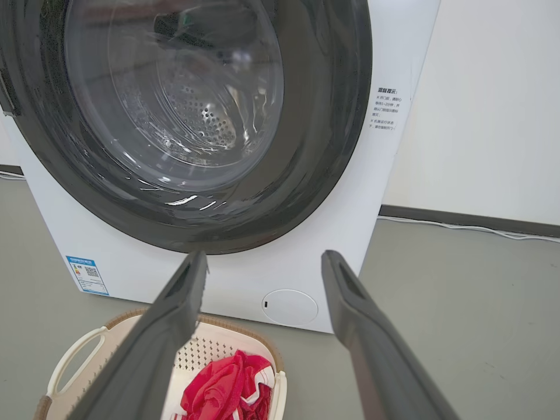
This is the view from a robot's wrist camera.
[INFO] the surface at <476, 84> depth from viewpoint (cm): 72.9
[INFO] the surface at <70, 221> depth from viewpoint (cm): 50.7
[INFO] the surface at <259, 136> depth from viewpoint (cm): 39.1
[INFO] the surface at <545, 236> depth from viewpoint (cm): 94.0
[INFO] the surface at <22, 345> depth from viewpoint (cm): 53.6
